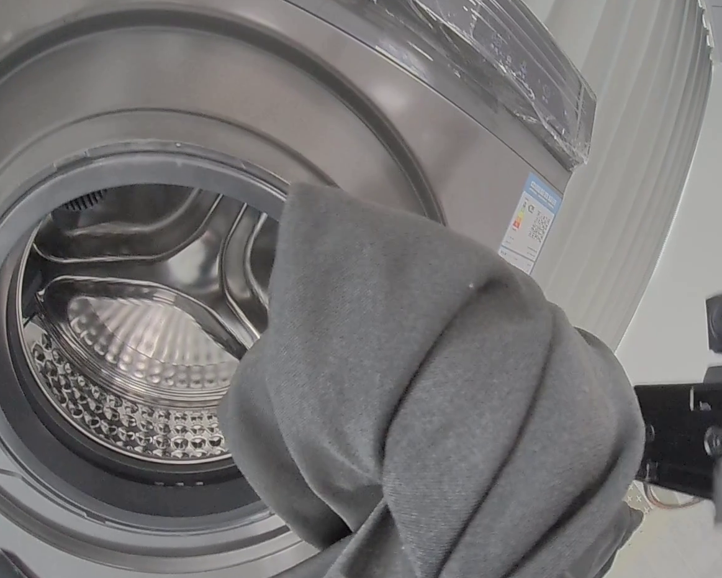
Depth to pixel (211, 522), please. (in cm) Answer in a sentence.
The depth of pixel (211, 522) is 26.3 cm.
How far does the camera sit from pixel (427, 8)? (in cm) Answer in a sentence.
Relative to the camera, pixel (427, 8) sits at a depth of 15.8 cm.
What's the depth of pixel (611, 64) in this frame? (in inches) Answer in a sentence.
The distance between the lens and pixel (611, 64) is 30.2 in.
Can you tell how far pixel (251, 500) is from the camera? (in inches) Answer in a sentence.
Measured from the camera, pixel (251, 500) is 11.2 in away.
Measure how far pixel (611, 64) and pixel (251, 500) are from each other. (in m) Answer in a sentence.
Taking depth into account, pixel (611, 64) and pixel (251, 500) are 1.473 m apart.
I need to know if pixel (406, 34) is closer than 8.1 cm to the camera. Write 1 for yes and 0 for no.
0
